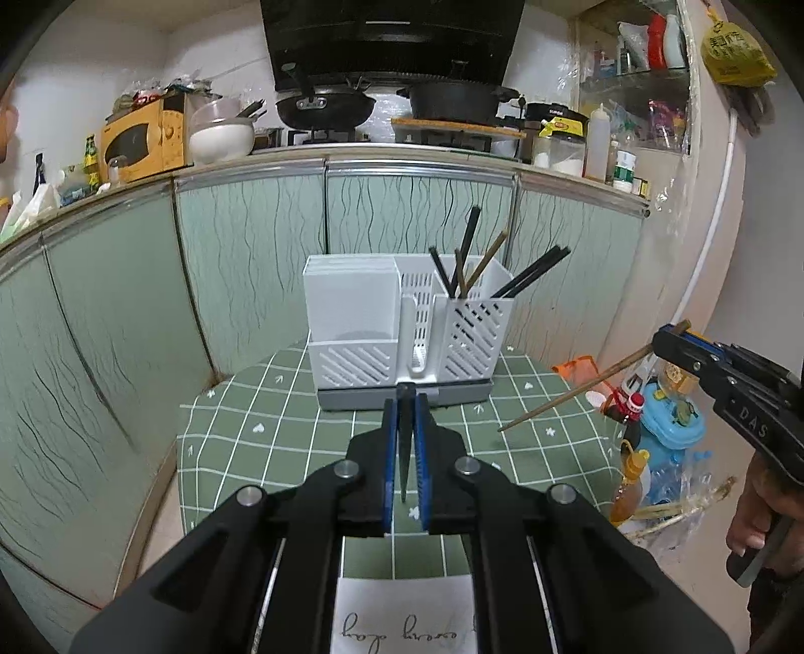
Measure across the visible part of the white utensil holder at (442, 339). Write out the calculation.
Physical span ≈ 23.8 cm
Edge pixels: (310, 323), (510, 315)
Span in pixels = sqrt((510 - 310)^2 + (323 - 315)^2) = 200 px
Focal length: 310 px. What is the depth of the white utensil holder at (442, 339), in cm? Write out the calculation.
Distance from the camera = focal length * physical span / span in pixels = 310 * 23.8 / 200 = 36.9 cm
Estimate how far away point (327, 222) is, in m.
0.696
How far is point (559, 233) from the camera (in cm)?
69.1
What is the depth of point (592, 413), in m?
0.395
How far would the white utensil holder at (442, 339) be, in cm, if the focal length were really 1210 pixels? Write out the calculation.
Distance from the camera = focal length * physical span / span in pixels = 1210 * 23.8 / 200 = 144.0 cm
